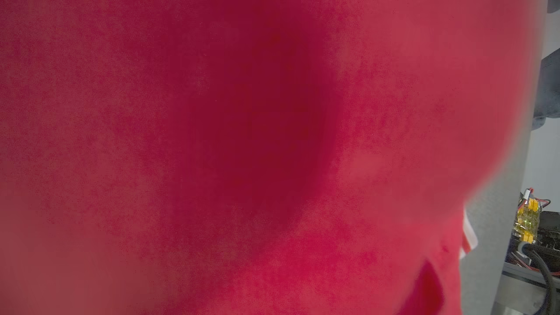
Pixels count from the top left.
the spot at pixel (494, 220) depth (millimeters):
141
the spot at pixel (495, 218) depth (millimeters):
141
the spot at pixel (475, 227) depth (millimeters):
137
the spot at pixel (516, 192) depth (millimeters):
146
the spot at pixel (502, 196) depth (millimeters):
143
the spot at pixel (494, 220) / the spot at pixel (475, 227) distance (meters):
0.018
